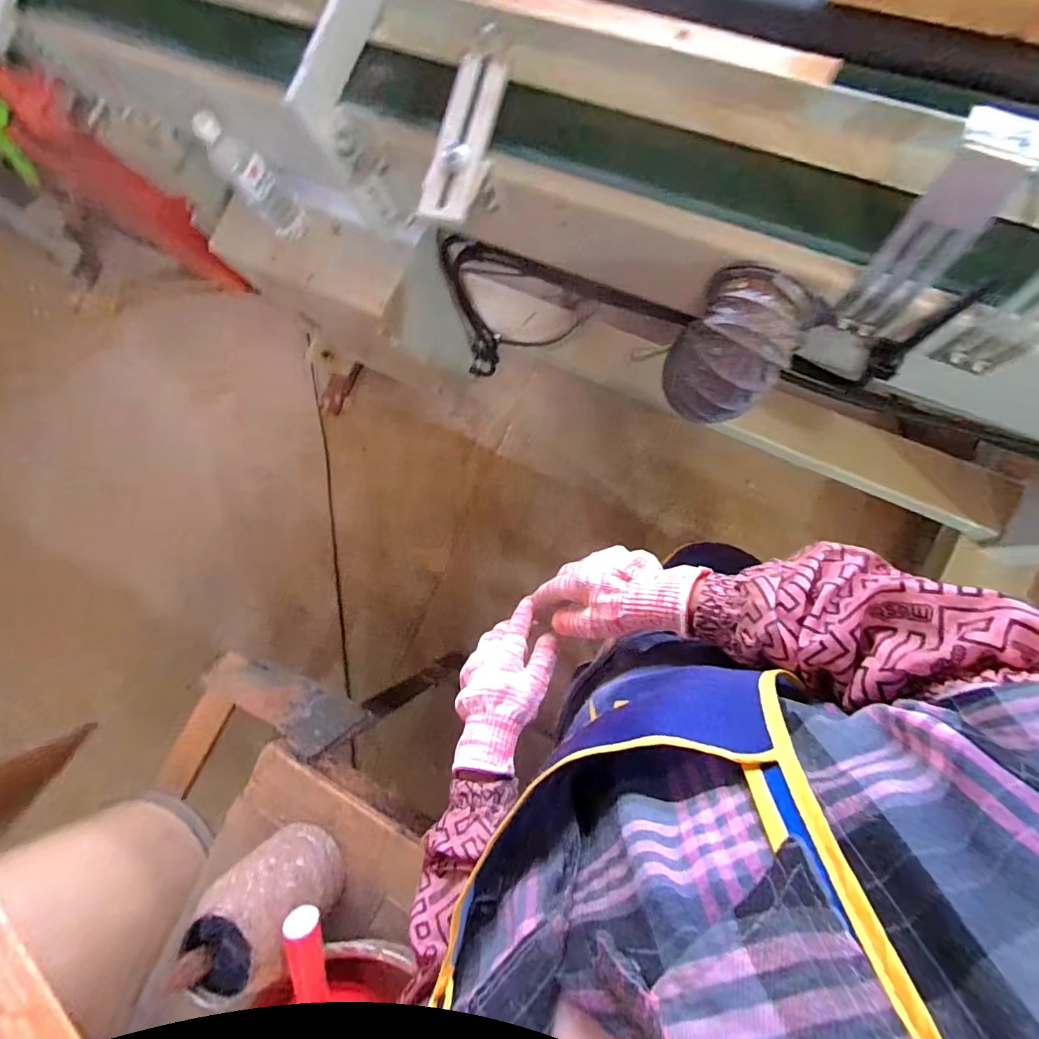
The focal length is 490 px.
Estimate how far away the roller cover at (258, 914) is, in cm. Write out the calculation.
Opposite edges: (330, 835), (186, 991)
Actual size ≈ 22.5 cm
Size in pixels = √((330 - 186)² + (991 - 835)²) = 212 px
Distance from the camera = focal length · actual size / size in pixels = 490 · 22.5 / 212 = 52.0 cm
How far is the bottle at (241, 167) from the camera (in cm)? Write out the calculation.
Opposite edges: (193, 116), (303, 233)
Actual size ≈ 25.7 cm
Size in pixels = √((303 - 193)² + (233 - 116)²) = 161 px
Distance from the camera = focal length · actual size / size in pixels = 490 · 25.7 / 161 = 78.2 cm
